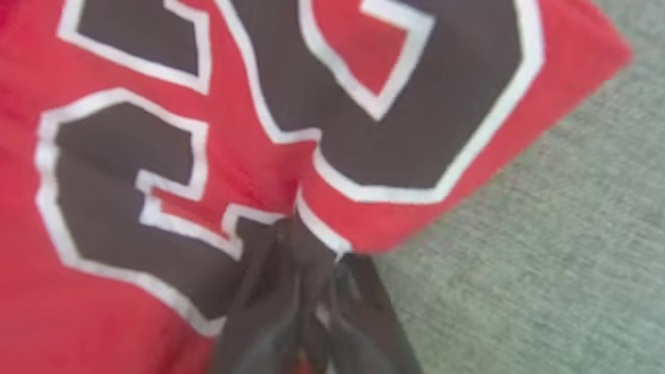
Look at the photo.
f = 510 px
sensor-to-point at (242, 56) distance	9cm.
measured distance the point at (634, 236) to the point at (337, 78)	6cm.
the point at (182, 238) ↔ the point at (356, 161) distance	4cm.
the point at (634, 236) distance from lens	9cm.
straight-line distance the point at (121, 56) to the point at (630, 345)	10cm.
